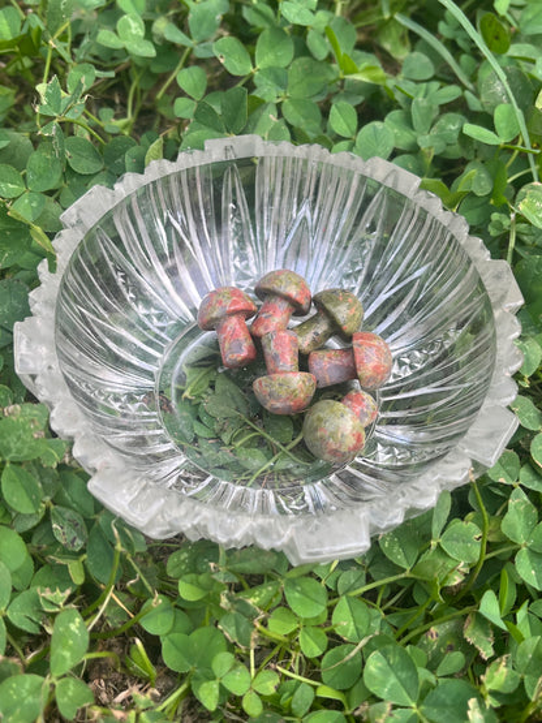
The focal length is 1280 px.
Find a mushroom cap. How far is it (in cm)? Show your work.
Pixel: (332, 431)
Edges: (313, 405), (353, 457)
Span in pixels = √((353 − 313)² + (457 − 405)²) = 66 px
True span ≈ 2.4 cm
Depth = focal length × true span ÷ span in pixels = 1280 × 2.4 ÷ 66 = 46.5 cm
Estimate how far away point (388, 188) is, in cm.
51.3
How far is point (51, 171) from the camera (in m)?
0.53
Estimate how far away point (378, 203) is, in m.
0.52
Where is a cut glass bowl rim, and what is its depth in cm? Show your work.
Pixel: (245, 523)
Edges: (14, 358), (511, 401)
Span in pixels = √((511 − 14)² + (401 − 358)²) = 499 px
True span ≈ 16.9 cm
Depth = focal length × true span ÷ span in pixels = 1280 × 16.9 ÷ 499 = 43.4 cm
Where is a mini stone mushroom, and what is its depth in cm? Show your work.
Pixel: (283, 375)
Edges: (278, 331), (288, 413)
Span in pixels = √((288 − 278)² + (413 − 331)²) = 83 px
True span ≈ 3.1 cm
Depth = focal length × true span ÷ span in pixels = 1280 × 3.1 ÷ 83 = 47.8 cm
